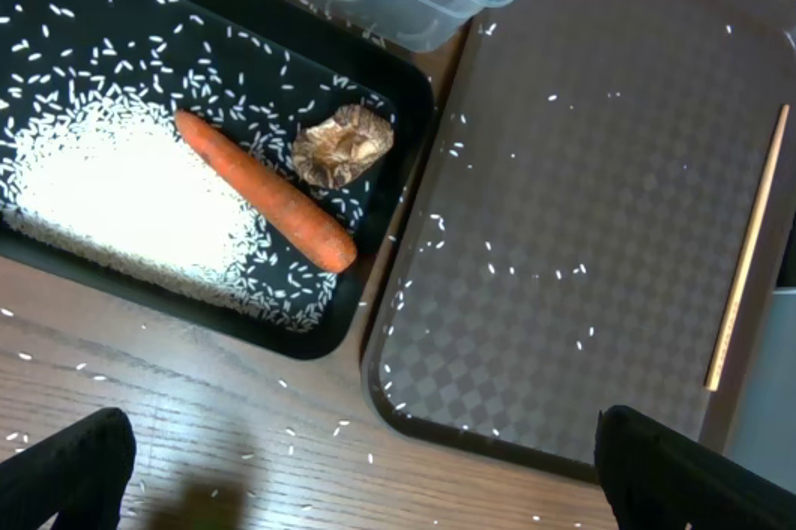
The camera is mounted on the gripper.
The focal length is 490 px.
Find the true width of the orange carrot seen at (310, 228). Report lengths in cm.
2.2

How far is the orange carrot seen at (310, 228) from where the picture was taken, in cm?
28.9

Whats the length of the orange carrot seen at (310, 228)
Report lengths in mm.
132

